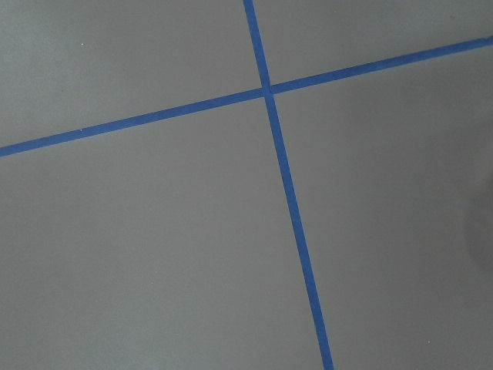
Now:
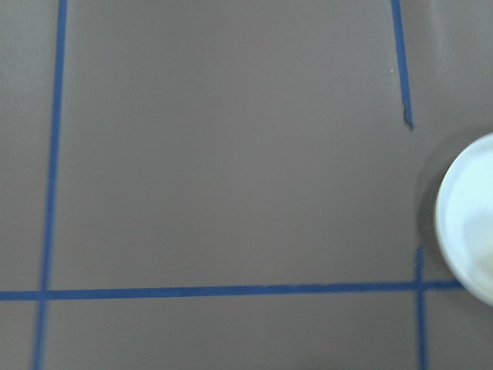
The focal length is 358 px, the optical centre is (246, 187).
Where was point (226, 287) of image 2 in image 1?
[427, 52]
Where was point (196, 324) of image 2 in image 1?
[402, 92]
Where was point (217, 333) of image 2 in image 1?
[426, 97]
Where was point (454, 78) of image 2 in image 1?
out of view
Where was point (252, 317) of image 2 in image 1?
[459, 77]
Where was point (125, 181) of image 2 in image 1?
out of view
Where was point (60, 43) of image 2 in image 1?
out of view
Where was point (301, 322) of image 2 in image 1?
out of view
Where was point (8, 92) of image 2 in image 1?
out of view
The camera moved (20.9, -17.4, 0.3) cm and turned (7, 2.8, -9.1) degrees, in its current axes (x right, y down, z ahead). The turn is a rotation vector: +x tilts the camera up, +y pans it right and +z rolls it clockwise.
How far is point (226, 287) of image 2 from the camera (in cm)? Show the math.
Match in image 1: (427, 52)
Lens distortion: small
Without the rotation = (427, 52) rotated by (-7, -2.8, 9.1) degrees = (415, 129)
Parallax in x = 415 - 226 = 189 px
Pixels from centre = 415 - 246 = 169 px
Depth = (focal length · move right - pixels from centre · move ahead) / parallax = (358 · 20.9 - 169 · 0.3) / 189 = (7482.2 - 50.7) / 189 = 7431.5 / 189 = 39.3 cm
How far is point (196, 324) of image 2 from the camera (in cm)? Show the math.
Match in image 1: (402, 92)
Lens distortion: small
Without the rotation = (402, 92) rotated by (-7, -2.8, 9.1) degrees = (388, 162)
Parallax in x = 388 - 196 = 192 px
Pixels from centre = 388 - 246 = 142 px
Depth = (focal length · move right - pixels from centre · move ahead) / parallax = (358 · 20.9 - 142 · 0.3) / 192 = (7482.2 - 42.6) / 192 = 7439.6 / 192 = 38.7 cm
